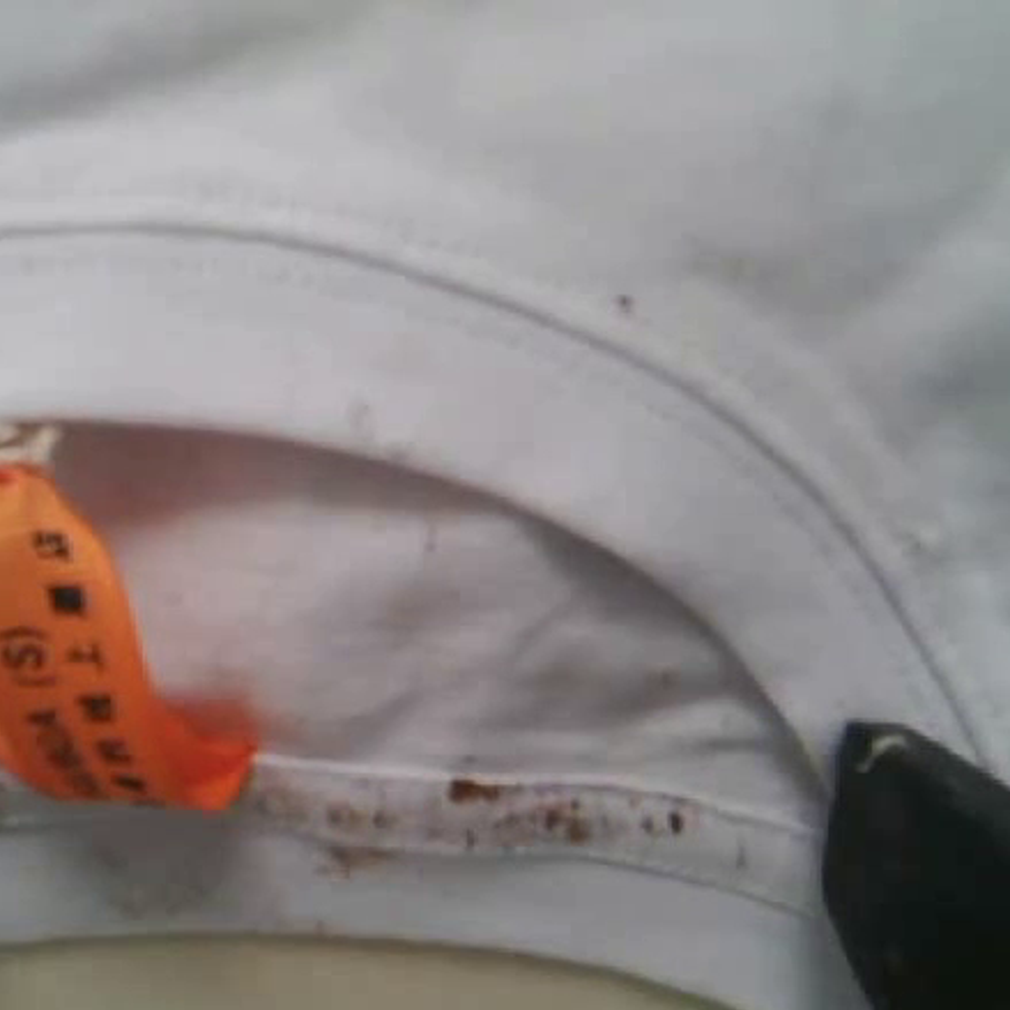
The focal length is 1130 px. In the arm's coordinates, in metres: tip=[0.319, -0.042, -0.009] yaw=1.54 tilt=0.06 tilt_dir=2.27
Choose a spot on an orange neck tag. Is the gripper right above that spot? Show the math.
Orange neck tag: at (42, 645)
Spot straight below the gripper: (397, 803)
Offset right in the picture: about -0.031 m
Offset up in the picture: about 0.027 m
Picture right, in the arm's axes = (cos(yaw), sin(yaw)) = (cos(1.54), sin(1.54)) = (0.031, 1.000)
Picture up, in the arm's axes = (-sin(yaw), cos(yaw)) = (-1.000, 0.031)
Move = offset right * picture right + offset up * picture up = -0.031 * (0.031, 1.000) + 0.027 * (-1.000, 0.031) = (-0.028, -0.030) m
New position = tip + move = (0.319, -0.042) + (-0.028, -0.030) = (0.291, -0.072) m
Length of the move = sqrt((-0.028)^2 + (-0.030)^2) = 0.041 m
Lined up (within 0.02 m)? 0.041 >= 0.02, so no
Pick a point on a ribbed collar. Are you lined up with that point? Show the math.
Ribbed collar: at (410, 348)
Spot straight below the gripper: (397, 803)
Offset right in the picture: about 0.001 m
Offset up in the picture: about 0.048 m
Picture right, in the arm's axes = (cos(yaw), sin(yaw)) = (cos(1.54), sin(1.54)) = (0.031, 1.000)
Picture up, in the arm's axes = (-sin(yaw), cos(yaw)) = (-1.000, 0.031)
Move = offset right * picture right + offset up * picture up = 0.001 * (0.031, 1.000) + 0.048 * (-1.000, 0.031) = (-0.048, 0.002) m
New position = tip + move = (0.319, -0.042) + (-0.048, 0.002) = (0.271, -0.040) m
Length of the move = sqrt((-0.048)^2 + 0.002^2) = 0.048 m
Lined up (within 0.02 m)? 0.048 >= 0.02, so no
